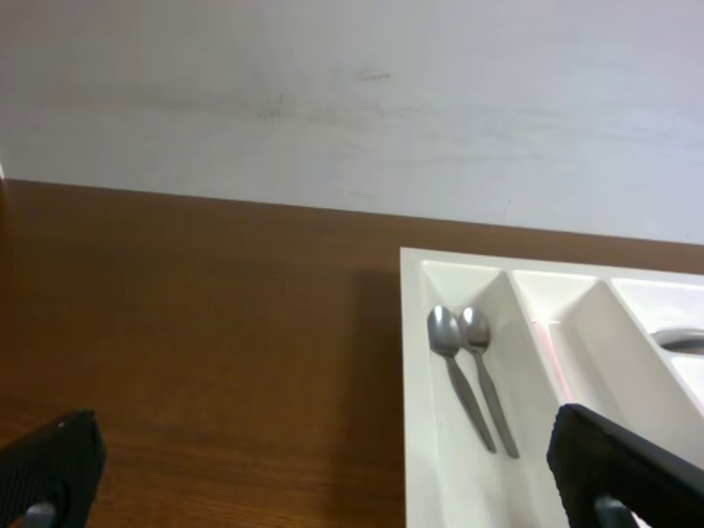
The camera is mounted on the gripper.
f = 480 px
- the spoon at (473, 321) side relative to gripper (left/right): right
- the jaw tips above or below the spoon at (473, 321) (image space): below
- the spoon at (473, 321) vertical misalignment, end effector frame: 14.8 cm down
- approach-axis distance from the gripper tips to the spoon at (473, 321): 27.0 cm
